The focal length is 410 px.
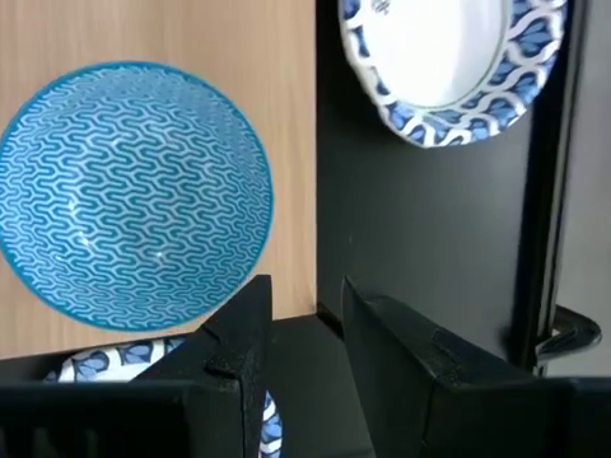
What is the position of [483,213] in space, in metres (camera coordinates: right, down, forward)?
(0.157, -0.014, 0.378)

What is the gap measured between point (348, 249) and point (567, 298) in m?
0.263

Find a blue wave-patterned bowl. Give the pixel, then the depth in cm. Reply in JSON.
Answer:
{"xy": [133, 191], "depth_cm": 17.1}

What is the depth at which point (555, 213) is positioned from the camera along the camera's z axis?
39.3 cm

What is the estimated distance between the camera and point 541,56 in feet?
1.053

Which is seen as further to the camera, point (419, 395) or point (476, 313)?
point (476, 313)

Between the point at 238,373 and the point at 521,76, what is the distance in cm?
34.8

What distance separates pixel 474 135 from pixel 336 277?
14.8 centimetres

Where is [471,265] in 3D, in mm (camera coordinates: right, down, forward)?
(149, 33, 384)

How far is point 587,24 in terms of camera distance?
366 mm

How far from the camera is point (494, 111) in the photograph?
322 mm

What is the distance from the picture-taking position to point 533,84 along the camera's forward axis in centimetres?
32.1

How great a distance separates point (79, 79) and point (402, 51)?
9.58 inches

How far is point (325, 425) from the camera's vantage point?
1.161 feet

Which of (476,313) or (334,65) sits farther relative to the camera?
(476,313)

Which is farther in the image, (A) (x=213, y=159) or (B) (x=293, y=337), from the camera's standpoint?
(B) (x=293, y=337)

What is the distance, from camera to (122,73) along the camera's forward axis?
0.530ft

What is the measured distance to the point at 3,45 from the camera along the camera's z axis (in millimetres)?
192
